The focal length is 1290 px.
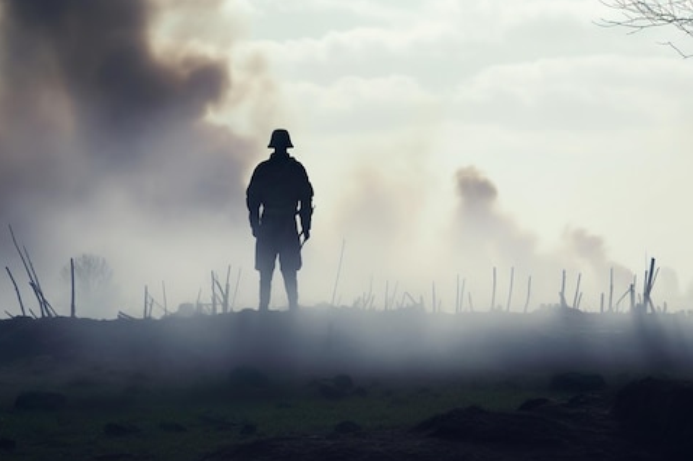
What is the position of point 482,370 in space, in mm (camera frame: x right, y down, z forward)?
(2265, 2337, 21502)

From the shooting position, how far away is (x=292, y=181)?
2271 centimetres

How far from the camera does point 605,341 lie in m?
25.7

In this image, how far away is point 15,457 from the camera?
13454mm

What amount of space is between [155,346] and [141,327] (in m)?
1.41

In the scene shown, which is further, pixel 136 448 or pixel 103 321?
pixel 103 321

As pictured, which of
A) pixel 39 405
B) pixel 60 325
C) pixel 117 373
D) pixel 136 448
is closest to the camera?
pixel 136 448

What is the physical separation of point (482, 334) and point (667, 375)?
6.51 metres

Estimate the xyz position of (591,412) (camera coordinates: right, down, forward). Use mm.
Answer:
(2608, 1945, 13749)

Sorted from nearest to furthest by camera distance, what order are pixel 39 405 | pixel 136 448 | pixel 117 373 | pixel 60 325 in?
pixel 136 448
pixel 39 405
pixel 117 373
pixel 60 325

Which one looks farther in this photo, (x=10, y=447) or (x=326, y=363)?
(x=326, y=363)

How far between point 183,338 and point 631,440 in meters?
12.0

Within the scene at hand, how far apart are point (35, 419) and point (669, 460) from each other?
8.17 meters

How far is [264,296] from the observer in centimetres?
2345

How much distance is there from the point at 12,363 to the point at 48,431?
7128mm

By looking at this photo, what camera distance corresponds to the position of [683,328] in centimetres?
2882

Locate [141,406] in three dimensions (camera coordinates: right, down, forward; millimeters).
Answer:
(-2827, 2430, 17873)

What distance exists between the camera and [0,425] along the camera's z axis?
16.0 meters

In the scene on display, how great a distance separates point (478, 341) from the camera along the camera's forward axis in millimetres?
25293

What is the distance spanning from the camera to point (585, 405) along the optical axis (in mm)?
14319

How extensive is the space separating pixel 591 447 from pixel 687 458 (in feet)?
3.09

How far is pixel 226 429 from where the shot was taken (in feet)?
50.5

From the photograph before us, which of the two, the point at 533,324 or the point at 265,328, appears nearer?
the point at 265,328
